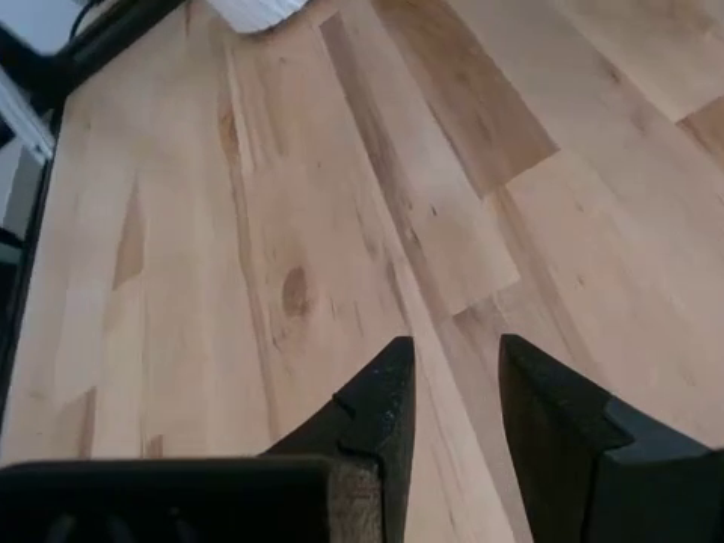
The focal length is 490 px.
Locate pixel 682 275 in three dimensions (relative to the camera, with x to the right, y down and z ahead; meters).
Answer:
(0.118, 0.001, 0.169)

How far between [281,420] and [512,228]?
0.141 meters

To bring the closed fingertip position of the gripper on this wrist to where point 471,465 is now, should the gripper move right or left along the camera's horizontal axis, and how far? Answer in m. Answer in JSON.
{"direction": "right", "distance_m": 0.019}

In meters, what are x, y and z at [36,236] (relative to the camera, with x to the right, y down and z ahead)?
(-0.296, -0.032, 0.481)

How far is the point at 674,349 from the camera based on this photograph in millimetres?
161

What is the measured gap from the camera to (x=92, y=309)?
37.2 centimetres

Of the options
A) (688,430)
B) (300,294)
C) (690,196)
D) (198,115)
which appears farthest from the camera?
(198,115)

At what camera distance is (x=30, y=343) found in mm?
398

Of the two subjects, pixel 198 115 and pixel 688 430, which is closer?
pixel 688 430

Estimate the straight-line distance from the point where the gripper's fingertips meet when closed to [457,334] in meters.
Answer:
0.103

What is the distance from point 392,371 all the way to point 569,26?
246 millimetres

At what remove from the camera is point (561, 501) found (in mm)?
69

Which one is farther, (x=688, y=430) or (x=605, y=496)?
(x=688, y=430)

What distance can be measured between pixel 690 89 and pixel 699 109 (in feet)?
0.039

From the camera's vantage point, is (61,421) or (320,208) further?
(61,421)

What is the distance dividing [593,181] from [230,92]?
0.310m

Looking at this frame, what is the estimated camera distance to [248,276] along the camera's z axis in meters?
0.298

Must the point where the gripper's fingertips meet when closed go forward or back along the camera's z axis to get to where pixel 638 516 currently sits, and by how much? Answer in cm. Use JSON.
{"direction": "back", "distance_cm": 5.7}

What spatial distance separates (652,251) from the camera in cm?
17.9

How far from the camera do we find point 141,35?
578 mm

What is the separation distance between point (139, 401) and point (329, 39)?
27.8cm

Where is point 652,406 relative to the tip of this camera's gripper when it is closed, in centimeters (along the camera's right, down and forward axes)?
(7.7, 2.7, 5.0)

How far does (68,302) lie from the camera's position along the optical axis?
0.396 metres

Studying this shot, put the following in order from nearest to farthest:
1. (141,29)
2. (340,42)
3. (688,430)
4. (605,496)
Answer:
(605,496) → (688,430) → (340,42) → (141,29)

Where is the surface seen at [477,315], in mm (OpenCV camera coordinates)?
(50, 19, 207)

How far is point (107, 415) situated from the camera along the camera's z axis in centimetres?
31.0

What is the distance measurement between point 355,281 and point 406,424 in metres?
0.177
